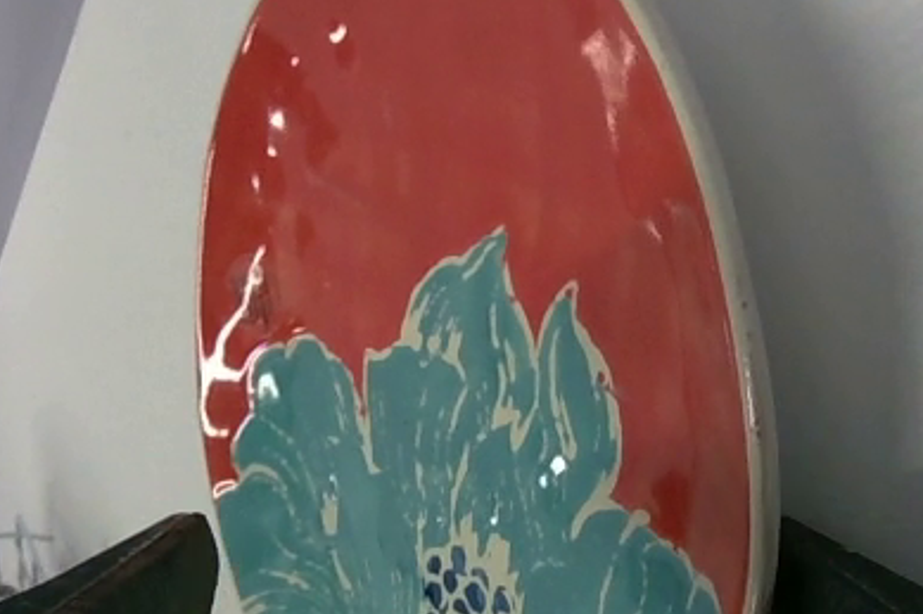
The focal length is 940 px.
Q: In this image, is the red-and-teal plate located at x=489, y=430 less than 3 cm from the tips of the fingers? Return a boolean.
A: False
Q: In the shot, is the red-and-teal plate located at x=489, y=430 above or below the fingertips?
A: Above
